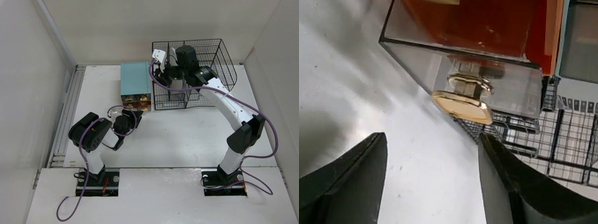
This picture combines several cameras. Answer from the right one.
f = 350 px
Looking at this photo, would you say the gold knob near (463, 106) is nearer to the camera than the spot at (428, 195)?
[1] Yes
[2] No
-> 1
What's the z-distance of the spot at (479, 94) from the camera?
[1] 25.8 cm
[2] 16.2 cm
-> 2
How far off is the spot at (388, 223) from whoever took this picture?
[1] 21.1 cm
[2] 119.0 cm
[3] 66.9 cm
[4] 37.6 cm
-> 1
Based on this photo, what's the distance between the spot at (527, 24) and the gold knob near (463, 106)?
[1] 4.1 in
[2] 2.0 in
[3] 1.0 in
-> 2
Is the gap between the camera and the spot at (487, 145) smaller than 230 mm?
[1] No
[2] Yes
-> 2
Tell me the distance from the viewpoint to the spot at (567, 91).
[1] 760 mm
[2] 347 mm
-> 2
